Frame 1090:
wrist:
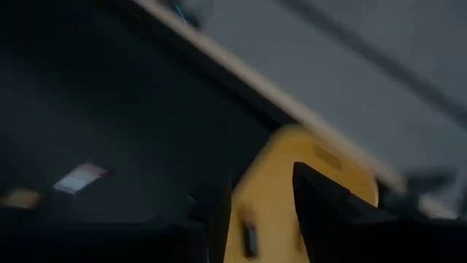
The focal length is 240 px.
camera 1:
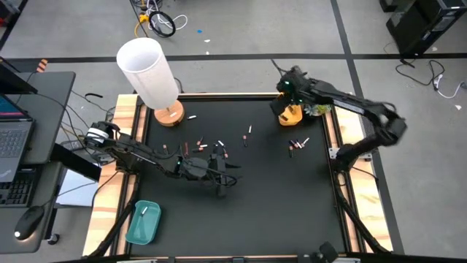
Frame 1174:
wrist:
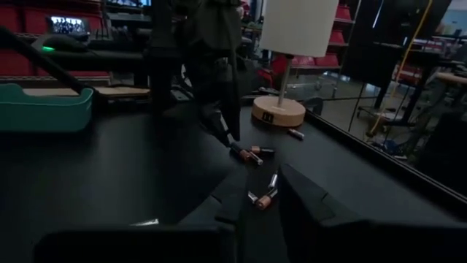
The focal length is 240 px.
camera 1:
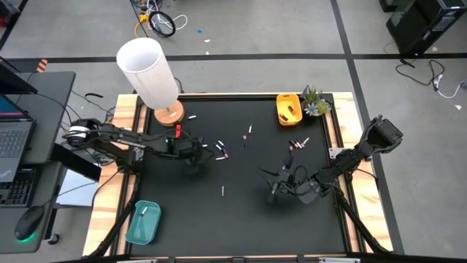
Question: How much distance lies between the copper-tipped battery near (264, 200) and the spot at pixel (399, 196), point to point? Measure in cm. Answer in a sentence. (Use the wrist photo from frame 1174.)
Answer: The straight-line distance between the copper-tipped battery near (264, 200) and the spot at pixel (399, 196) is 24.4 cm.

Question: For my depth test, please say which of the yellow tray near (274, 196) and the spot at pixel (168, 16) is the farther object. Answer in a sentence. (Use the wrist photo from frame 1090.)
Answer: From the camera's viewpoint, the farther of the yellow tray near (274, 196) and the spot at pixel (168, 16) is the spot at pixel (168, 16).

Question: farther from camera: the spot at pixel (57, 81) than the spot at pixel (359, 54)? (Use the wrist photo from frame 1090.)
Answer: no

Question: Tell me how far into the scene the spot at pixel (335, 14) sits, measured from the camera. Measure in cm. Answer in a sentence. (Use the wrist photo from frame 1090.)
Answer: From the lens, the spot at pixel (335, 14) is about 109.0 cm away.

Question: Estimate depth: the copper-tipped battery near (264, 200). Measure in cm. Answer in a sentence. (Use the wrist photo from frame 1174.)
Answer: The estimated depth of the copper-tipped battery near (264, 200) from the camera is 32.6 cm.

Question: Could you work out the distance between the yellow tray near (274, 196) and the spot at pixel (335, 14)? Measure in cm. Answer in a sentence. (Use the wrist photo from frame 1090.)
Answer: The yellow tray near (274, 196) and the spot at pixel (335, 14) sit about 112.2 cm from each other.

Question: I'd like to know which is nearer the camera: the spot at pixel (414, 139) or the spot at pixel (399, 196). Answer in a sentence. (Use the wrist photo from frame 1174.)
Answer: Of the spot at pixel (414, 139) and the spot at pixel (399, 196), the lower depth value goes to the spot at pixel (399, 196).

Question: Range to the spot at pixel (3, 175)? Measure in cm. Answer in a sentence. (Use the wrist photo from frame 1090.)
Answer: The camera depth at the spot at pixel (3, 175) is 23.7 cm.

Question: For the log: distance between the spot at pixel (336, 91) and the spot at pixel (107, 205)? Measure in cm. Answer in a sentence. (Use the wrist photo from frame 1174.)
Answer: The distance of the spot at pixel (336, 91) from the spot at pixel (107, 205) is about 417.9 cm.

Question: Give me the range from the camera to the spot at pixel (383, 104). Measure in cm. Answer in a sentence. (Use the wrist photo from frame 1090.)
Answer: From the lens, the spot at pixel (383, 104) is about 99.2 cm away.

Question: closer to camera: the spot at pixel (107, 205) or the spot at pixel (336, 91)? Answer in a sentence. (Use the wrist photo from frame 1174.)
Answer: Between the spot at pixel (107, 205) and the spot at pixel (336, 91), the one that comes first in depth is the spot at pixel (107, 205).

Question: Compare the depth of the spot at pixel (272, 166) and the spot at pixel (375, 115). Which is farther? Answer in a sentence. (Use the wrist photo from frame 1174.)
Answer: Comparing how far the spot at pixel (272, 166) and the spot at pixel (375, 115) are from the camera, the farther is the spot at pixel (375, 115).

